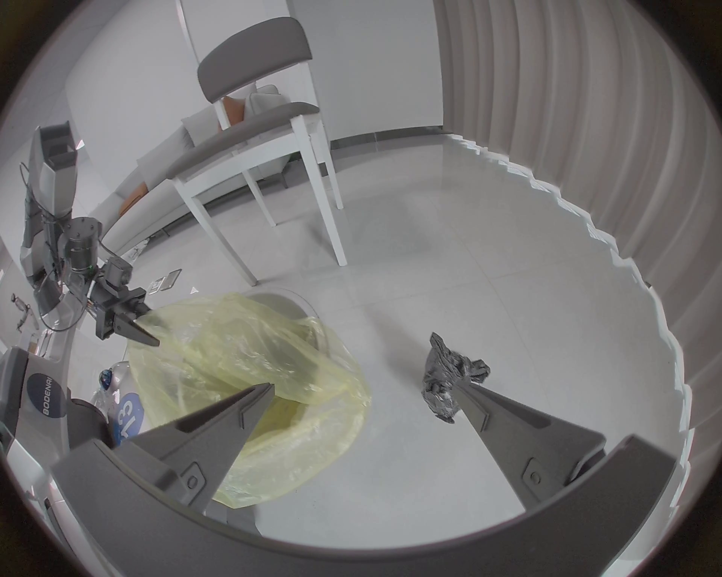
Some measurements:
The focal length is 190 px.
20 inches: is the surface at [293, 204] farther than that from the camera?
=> yes
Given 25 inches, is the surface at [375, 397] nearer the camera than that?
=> yes
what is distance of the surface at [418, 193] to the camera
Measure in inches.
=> 32.3 inches
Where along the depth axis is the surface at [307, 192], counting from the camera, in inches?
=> 41.1 inches
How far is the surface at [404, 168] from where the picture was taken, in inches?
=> 41.1 inches
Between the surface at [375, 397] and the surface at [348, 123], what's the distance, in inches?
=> 79.4 inches
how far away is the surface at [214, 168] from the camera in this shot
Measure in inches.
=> 13.0 inches
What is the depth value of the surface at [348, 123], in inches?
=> 56.2 inches
